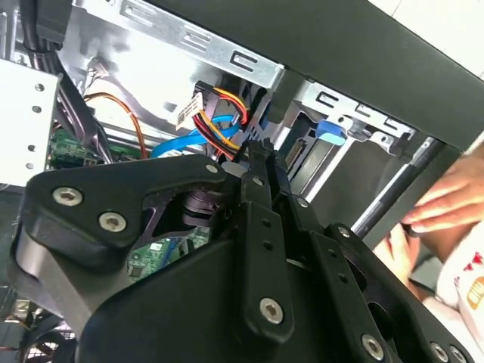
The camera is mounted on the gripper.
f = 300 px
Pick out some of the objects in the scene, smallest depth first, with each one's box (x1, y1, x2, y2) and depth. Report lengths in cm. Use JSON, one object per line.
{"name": "black cable bundle", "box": [20, 0, 113, 163], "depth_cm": 16.3}
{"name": "orange cable", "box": [84, 92, 148, 159], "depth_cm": 27.6}
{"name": "green circuit board", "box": [49, 129, 141, 169], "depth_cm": 29.1}
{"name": "green circuit board", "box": [127, 227, 210, 283], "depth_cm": 40.4}

